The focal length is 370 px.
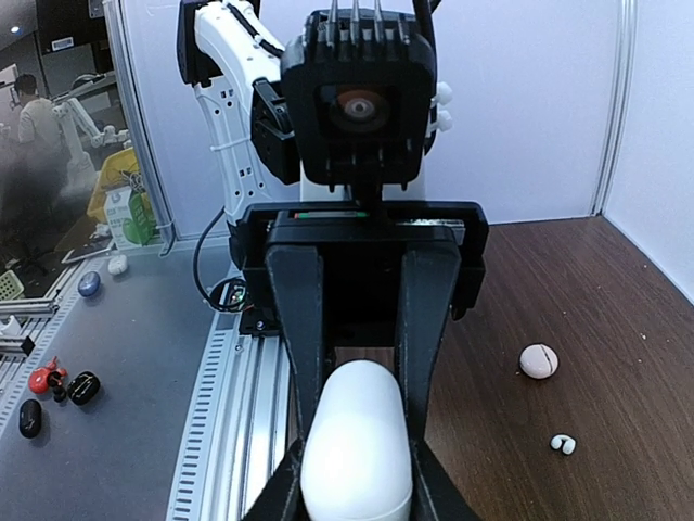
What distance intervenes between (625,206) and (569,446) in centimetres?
62.4

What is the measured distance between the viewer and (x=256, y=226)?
14.6cm

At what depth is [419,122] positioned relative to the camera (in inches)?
3.38

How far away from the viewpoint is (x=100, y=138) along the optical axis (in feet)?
3.278

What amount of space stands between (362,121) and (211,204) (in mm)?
701

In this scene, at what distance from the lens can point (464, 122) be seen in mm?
660

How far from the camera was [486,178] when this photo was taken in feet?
2.395

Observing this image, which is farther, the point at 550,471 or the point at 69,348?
the point at 69,348

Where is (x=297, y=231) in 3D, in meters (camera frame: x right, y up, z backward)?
(-0.020, 0.010, -0.133)

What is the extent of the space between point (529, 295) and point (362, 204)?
19.25 inches

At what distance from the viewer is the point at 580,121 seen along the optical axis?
66.2cm

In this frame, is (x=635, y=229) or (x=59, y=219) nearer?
(x=635, y=229)

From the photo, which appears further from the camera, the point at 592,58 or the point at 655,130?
the point at 592,58

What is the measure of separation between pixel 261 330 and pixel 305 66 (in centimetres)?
47.2

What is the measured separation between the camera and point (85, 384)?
40.4cm

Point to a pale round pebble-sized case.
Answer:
(539, 359)

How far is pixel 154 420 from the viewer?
38.8cm

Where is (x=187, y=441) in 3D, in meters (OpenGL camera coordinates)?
(-0.195, -0.216, -0.368)
